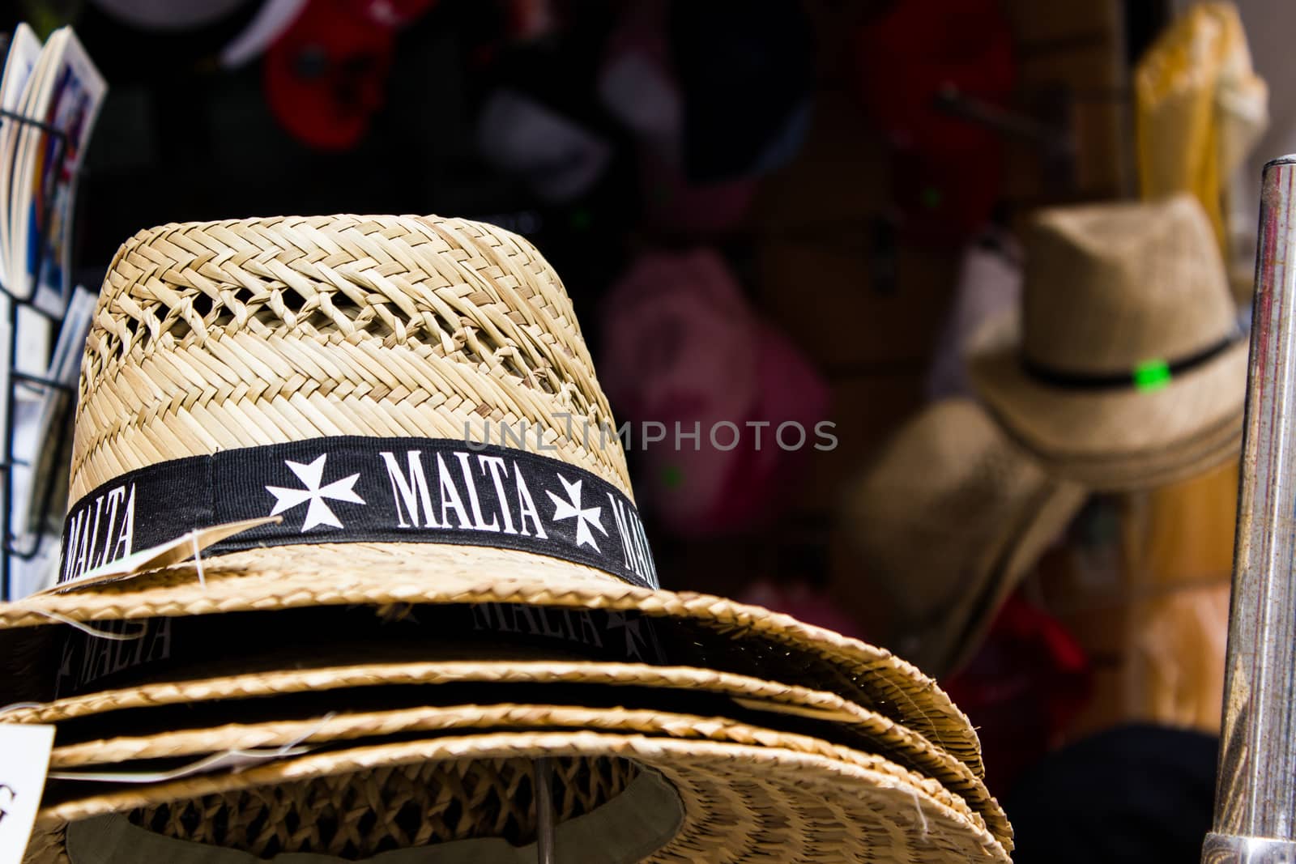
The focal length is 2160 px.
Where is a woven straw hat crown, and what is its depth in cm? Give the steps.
Location: (330, 343)
Edge pixels: (86, 347), (583, 339)
Size in the image = √((583 − 86)² + (347 − 339)²) = 497 px
Actual size ≈ 15.6 cm
Depth = focal length × actual size / size in the image = 2160 × 15.6 / 497 = 67.8 cm
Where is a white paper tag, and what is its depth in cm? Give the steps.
Location: (161, 555)
Edge pixels: (42, 591), (280, 516)
Size in the image = √((280 − 42)² + (591 − 516)²) = 250 px
Actual size ≈ 6.8 cm
Depth = focal length × actual size / size in the image = 2160 × 6.8 / 250 = 58.8 cm
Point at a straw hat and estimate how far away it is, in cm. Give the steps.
Location: (1120, 345)
Edge pixels: (1110, 487), (1131, 205)
Size in the image = √((1131 − 1110)² + (487 − 205)²) = 283 px
Actual size ≈ 17.2 cm
Depth = focal length × actual size / size in the image = 2160 × 17.2 / 283 = 131.3 cm
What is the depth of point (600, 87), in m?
1.509
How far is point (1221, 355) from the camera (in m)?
1.298
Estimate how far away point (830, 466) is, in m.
1.674
